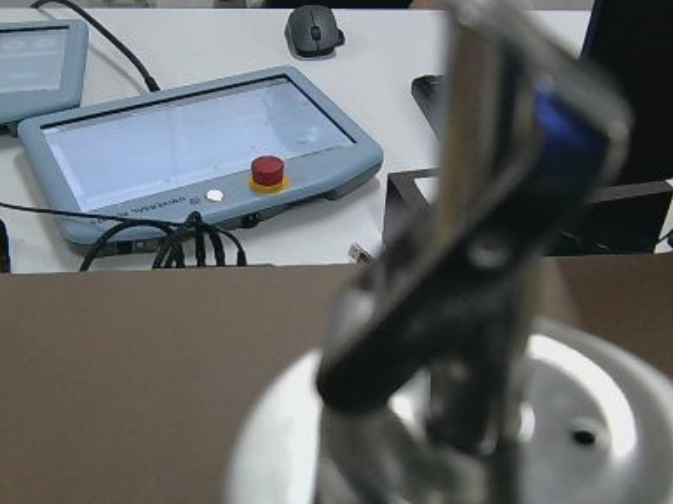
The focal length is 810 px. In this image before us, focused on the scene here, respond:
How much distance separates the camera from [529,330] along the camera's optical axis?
0.15 metres

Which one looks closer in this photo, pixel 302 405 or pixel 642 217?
pixel 302 405

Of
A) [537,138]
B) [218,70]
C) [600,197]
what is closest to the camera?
[537,138]

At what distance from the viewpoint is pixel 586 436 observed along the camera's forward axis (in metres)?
0.17

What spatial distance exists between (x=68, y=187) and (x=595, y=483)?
620 mm

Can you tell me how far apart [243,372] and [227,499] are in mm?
257

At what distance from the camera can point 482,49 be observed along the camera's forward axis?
5.04 inches

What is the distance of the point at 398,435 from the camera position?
164 mm

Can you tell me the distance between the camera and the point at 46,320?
1.509ft

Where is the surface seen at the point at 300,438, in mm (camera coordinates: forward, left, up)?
(187, 8, -43)

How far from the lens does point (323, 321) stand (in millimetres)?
467

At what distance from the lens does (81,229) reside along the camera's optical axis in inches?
25.54

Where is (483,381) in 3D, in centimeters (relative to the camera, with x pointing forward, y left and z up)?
(15.2, -2.8, -2.5)

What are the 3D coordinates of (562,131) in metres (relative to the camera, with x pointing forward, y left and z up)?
(0.124, -0.035, 0.019)

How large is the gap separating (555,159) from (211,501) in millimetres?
291

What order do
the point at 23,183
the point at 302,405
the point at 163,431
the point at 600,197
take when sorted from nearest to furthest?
the point at 302,405, the point at 163,431, the point at 600,197, the point at 23,183

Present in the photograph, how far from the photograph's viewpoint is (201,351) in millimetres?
445

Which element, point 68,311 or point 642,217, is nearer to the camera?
point 68,311

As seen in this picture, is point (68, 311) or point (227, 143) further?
point (227, 143)

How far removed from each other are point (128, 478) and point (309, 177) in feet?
1.27

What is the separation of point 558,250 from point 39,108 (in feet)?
1.69

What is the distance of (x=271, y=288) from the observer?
48.8 centimetres

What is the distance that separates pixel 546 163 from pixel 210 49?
0.92 meters
